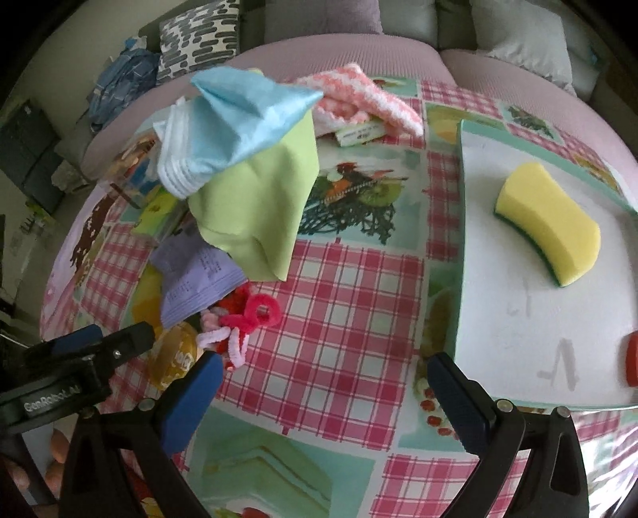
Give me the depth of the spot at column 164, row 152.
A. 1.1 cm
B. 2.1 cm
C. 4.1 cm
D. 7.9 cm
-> D. 7.9 cm
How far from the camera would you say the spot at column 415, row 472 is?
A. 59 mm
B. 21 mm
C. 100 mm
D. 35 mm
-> C. 100 mm
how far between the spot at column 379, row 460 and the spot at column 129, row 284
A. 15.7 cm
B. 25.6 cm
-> B. 25.6 cm
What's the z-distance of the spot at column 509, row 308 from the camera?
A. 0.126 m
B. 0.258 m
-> A. 0.126 m
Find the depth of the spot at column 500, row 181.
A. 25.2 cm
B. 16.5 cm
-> B. 16.5 cm
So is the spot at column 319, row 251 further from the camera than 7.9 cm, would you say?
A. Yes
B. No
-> A. Yes
